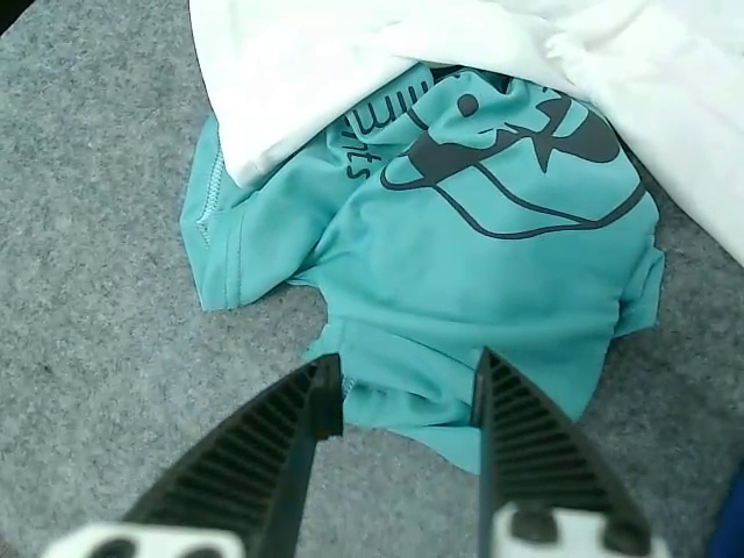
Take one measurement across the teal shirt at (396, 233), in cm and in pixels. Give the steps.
True span ≈ 24.3 cm
Endpoints: (196, 153), (635, 330)
Apparent span = √((635 - 196)² + (330 - 153)²) = 473 px
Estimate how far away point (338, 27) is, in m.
0.240
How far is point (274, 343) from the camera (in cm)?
27.6
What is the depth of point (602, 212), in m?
0.218
